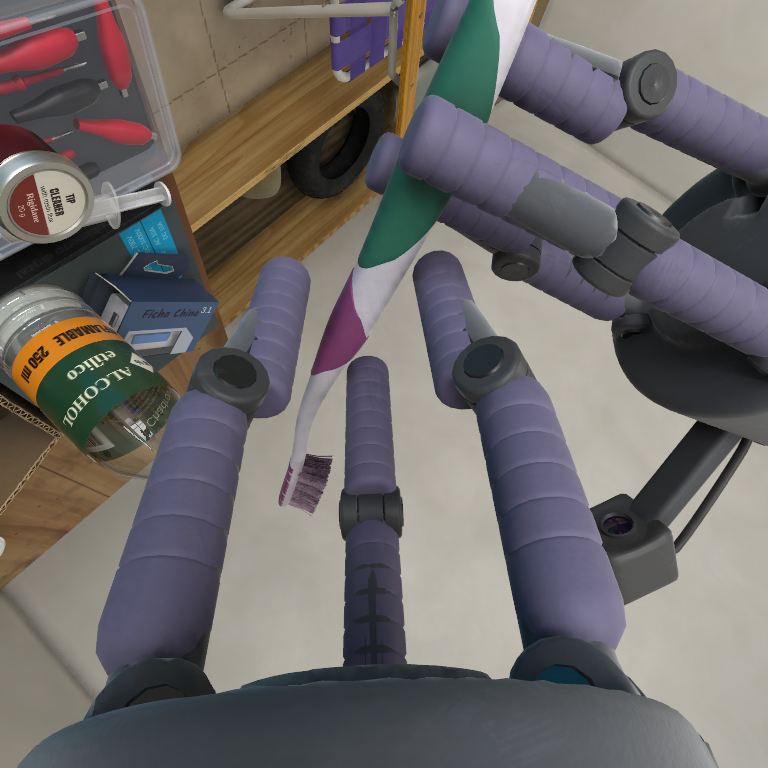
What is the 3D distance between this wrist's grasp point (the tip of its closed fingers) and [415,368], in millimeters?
1690

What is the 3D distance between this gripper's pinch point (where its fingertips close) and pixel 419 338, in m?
1.757

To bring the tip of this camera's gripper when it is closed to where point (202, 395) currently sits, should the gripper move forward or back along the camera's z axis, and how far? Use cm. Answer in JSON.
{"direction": "back", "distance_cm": 4.8}

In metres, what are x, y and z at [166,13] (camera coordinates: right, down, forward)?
(-0.466, -0.794, 0.987)

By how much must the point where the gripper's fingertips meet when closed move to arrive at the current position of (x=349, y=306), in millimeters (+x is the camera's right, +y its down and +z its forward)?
(-4, -7, -8)

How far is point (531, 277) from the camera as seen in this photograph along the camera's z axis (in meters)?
0.137

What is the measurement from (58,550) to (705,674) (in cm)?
209.0

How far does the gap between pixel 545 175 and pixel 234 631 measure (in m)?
1.573

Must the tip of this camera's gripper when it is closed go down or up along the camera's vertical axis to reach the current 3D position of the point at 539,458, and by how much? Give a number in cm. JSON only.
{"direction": "down", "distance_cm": 2.5}

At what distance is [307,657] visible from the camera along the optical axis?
53.96 inches

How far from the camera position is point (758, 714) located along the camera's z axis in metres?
1.487

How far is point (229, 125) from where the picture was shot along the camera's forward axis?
1276 mm

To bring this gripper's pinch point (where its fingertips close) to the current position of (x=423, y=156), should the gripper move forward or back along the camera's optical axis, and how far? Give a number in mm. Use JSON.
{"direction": "back", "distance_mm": 47}

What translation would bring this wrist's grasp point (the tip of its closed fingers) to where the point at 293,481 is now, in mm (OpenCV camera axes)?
(-29, 51, 45)

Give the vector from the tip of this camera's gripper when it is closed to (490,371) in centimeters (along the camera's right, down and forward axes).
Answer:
(2.5, 1.2, -4.5)

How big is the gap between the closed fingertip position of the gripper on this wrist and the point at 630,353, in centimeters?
9.3

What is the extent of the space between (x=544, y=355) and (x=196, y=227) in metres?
1.400

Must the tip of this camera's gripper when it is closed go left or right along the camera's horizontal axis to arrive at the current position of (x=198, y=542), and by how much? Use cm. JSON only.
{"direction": "left", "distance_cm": 2.0}

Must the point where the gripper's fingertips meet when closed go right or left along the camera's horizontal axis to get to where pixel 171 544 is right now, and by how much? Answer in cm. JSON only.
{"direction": "left", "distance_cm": 2.3}

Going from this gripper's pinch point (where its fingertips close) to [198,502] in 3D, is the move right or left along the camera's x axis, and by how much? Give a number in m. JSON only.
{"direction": "left", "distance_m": 0.022}
